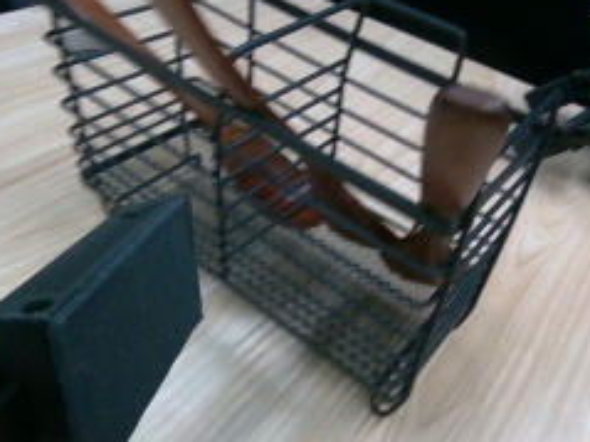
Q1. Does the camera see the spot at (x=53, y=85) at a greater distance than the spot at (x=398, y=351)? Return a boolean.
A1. true

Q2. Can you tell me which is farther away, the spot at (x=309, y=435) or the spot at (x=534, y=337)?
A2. the spot at (x=534, y=337)

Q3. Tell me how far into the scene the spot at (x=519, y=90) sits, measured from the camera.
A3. around 49.7 centimeters

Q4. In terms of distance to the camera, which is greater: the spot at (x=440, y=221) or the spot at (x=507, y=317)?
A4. the spot at (x=507, y=317)

